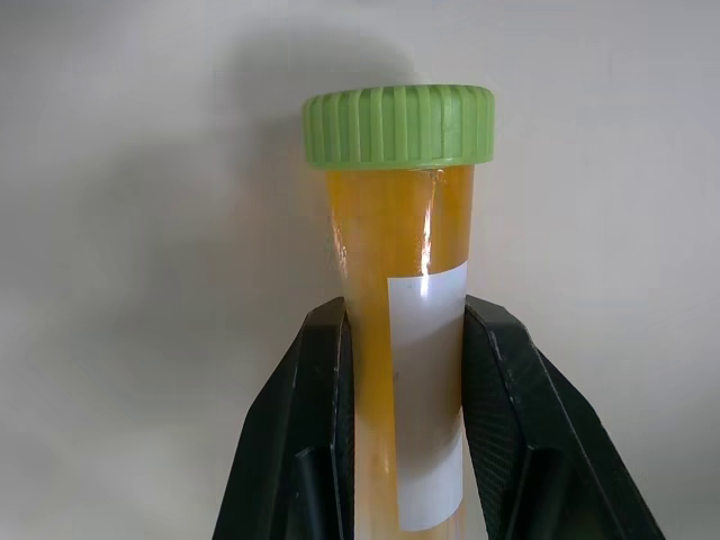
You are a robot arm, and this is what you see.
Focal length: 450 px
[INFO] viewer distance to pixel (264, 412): 6.6cm
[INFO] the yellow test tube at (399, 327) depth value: 8.0cm
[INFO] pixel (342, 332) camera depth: 8.0cm
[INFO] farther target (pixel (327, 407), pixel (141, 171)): pixel (141, 171)
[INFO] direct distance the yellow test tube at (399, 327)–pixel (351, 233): 1.9cm
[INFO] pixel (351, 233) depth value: 8.0cm
